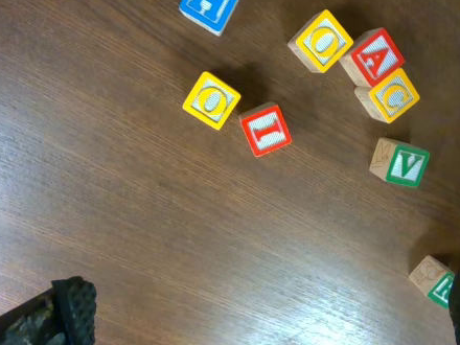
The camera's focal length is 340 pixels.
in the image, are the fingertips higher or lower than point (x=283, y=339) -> higher
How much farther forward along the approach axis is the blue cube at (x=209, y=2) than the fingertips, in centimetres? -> 17.2 cm
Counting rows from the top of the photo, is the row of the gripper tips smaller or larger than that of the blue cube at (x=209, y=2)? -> larger
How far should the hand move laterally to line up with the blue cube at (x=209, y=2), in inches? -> 1.3 in left
